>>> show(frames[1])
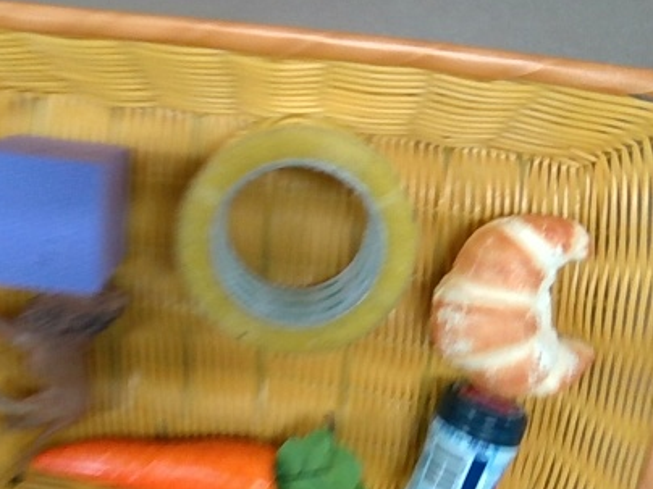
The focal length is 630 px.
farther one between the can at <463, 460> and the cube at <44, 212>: can
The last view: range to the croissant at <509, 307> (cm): 30.6
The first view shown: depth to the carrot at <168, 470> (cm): 34.0
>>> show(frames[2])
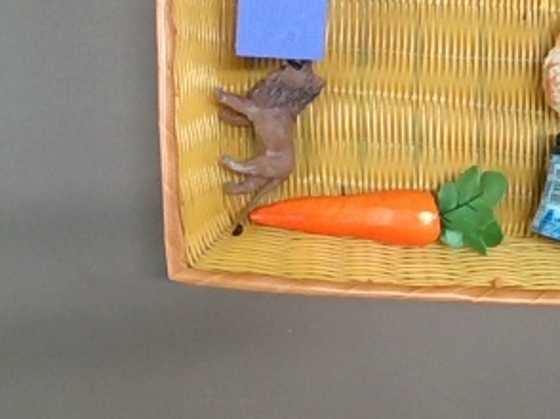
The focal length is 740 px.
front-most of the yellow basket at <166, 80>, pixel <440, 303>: yellow basket at <166, 80>
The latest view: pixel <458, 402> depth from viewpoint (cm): 58.7
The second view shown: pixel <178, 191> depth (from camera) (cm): 51.7
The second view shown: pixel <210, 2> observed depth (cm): 53.7
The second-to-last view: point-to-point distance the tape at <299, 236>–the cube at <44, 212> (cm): 13.2
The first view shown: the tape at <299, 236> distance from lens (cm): 34.5
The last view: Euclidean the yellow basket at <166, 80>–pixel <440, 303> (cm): 27.0
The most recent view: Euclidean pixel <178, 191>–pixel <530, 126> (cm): 27.0
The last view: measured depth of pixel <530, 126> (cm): 55.3
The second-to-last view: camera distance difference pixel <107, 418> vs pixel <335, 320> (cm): 5.1
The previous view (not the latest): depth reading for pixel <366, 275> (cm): 30.8
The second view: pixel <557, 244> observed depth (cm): 55.8
